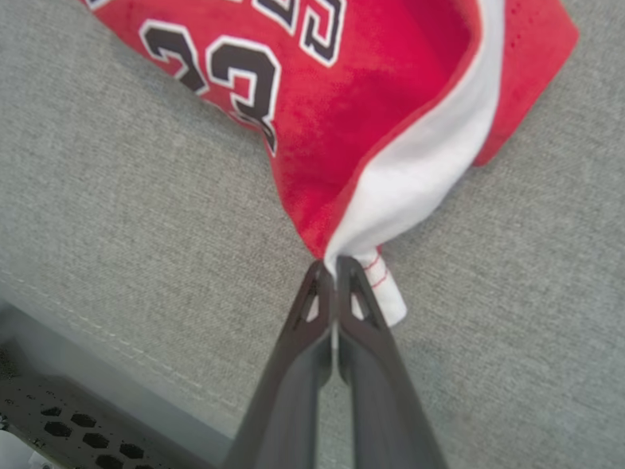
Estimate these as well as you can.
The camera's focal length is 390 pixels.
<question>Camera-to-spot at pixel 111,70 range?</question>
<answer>12.5 cm</answer>
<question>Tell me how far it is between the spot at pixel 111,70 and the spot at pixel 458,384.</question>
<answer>13.8 cm</answer>
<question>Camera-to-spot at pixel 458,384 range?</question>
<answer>9.9 cm</answer>
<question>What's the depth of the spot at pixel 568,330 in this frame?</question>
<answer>9.4 cm</answer>
